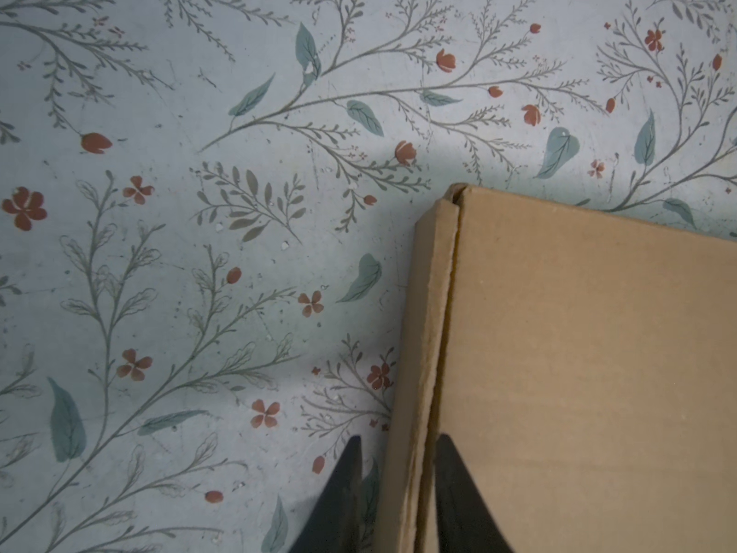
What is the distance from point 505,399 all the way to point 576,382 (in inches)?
1.20

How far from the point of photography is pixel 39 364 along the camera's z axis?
6.01 inches

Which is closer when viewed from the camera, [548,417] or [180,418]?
[548,417]

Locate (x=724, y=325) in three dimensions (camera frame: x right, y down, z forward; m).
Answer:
(0.154, 0.020, 0.119)

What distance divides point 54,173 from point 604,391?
0.827 feet

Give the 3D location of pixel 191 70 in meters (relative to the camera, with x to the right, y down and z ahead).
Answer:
(-0.084, -0.092, 0.158)

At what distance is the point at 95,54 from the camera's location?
15.6 centimetres

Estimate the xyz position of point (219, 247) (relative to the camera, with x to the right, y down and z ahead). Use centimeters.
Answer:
(-7.1, -1.3, 15.8)

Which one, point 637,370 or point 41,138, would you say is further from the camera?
point 41,138

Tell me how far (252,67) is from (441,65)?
0.098 m

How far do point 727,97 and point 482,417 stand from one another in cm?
25.4

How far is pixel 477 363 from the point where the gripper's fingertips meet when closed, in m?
0.042

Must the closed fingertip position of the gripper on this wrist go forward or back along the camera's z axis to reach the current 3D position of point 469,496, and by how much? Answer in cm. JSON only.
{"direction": "back", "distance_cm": 2.6}

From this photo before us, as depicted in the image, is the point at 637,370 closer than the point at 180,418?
Yes

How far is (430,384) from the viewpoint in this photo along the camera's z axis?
109mm

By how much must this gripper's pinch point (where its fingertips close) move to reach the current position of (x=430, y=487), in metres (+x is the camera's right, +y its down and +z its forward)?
(0.014, 0.018, 0.014)

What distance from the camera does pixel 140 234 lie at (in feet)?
0.511

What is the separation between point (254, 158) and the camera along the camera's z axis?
15.9 cm

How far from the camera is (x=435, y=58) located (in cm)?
16.6

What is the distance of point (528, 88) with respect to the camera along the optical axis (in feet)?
0.555

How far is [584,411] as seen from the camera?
11.3 centimetres

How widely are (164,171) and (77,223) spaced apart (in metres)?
0.043

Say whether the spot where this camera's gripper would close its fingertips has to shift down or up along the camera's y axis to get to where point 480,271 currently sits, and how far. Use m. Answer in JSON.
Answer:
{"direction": "up", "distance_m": 0.053}

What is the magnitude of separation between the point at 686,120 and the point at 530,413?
8.13 inches

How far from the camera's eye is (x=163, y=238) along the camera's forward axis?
0.156 m
